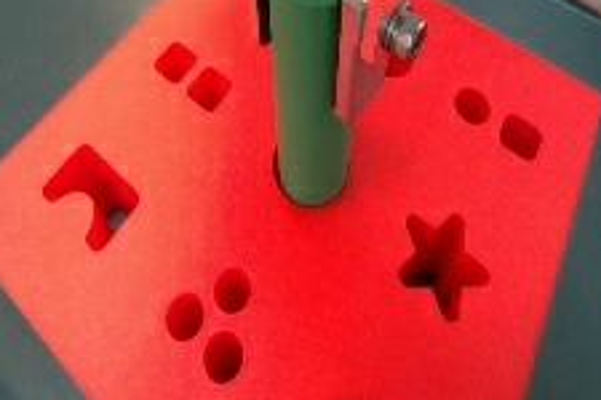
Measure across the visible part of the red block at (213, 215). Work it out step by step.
True size ≈ 24.6 cm
Edge pixels: (7, 157), (547, 310)
Size in pixels = √((547 − 7)² + (310 − 157)²) = 561 px
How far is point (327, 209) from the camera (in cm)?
18.6
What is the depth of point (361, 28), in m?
0.112
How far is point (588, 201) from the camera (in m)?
0.245
